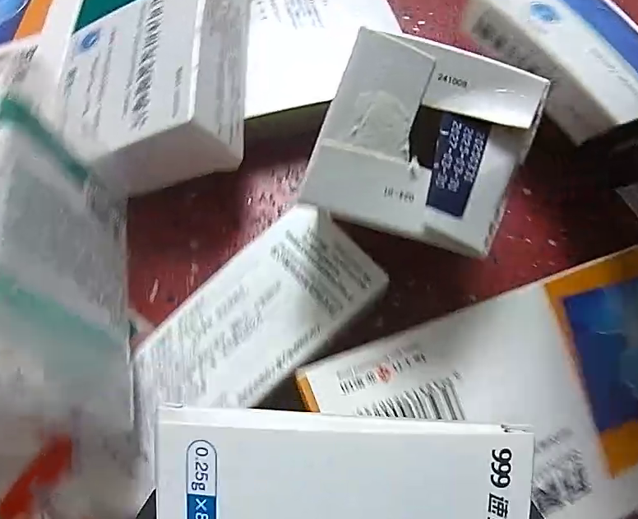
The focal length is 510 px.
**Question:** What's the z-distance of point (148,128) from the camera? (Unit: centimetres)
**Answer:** 13.7

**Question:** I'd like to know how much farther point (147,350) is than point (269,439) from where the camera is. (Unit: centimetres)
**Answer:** 5.9

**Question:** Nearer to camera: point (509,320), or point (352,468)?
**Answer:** point (352,468)

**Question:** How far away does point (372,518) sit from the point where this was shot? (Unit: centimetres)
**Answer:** 8.2

